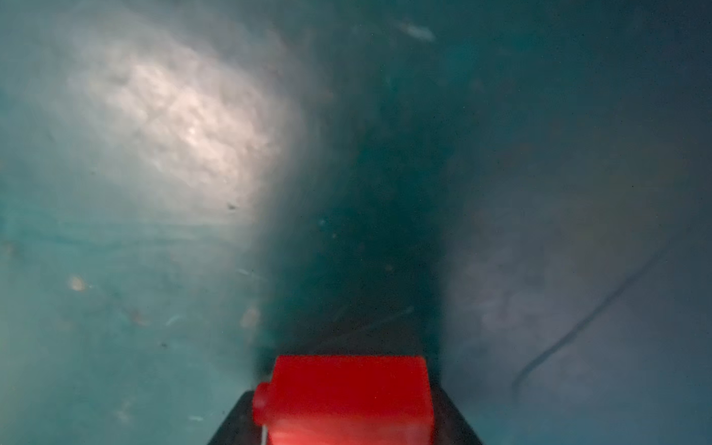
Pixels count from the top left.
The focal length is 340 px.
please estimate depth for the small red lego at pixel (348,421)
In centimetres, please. approx. 7.8 cm
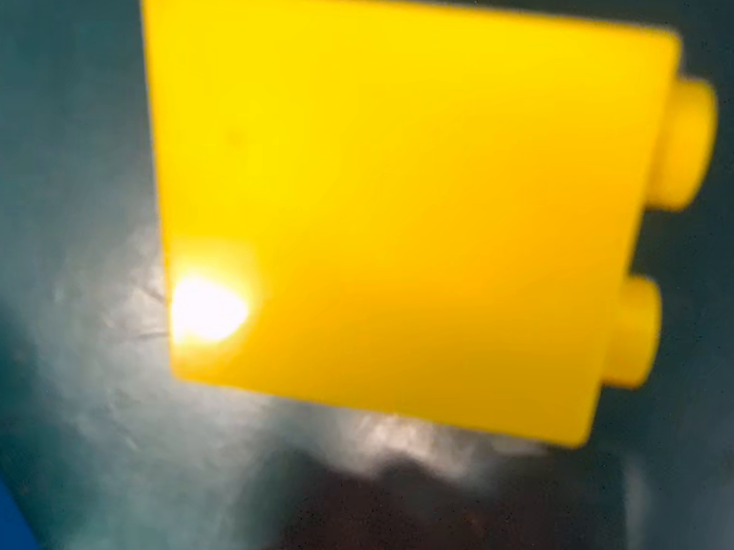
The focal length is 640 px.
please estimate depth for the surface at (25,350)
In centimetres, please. approx. 10.2 cm
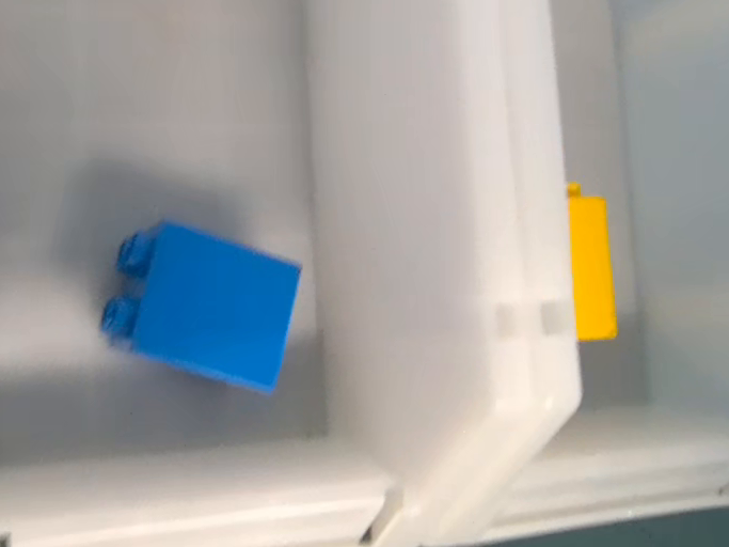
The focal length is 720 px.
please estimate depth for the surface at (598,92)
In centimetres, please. approx. 26.4 cm
